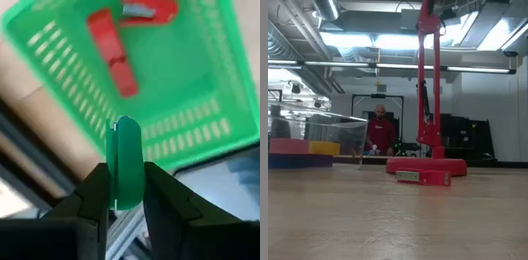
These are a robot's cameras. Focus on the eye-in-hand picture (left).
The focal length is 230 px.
Need depth of pixel column 102, row 80 from the camera. -> I'd say 209 mm.
Is the camera closer to pixel column 79, row 56 than to the green tape roll at column 123, row 162? Yes or no? -> no
i need the depth for pixel column 0, row 141 -> Approximately 259 mm.
